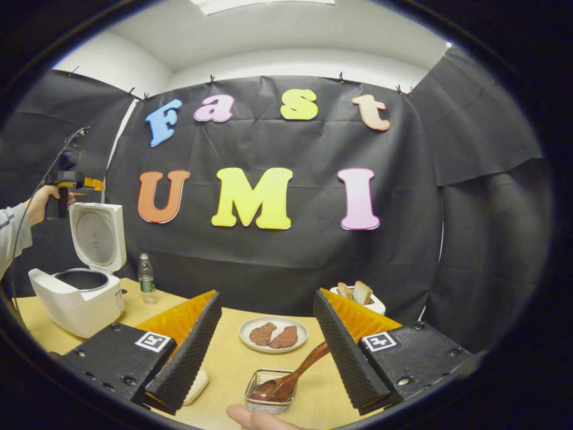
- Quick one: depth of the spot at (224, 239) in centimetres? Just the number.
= 78.6
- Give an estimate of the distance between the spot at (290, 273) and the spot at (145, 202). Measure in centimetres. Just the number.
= 80.7
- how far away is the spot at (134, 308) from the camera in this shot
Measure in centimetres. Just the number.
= 43.3
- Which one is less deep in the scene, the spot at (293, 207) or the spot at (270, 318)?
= spot at (270, 318)
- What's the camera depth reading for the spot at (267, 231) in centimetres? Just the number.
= 78.2
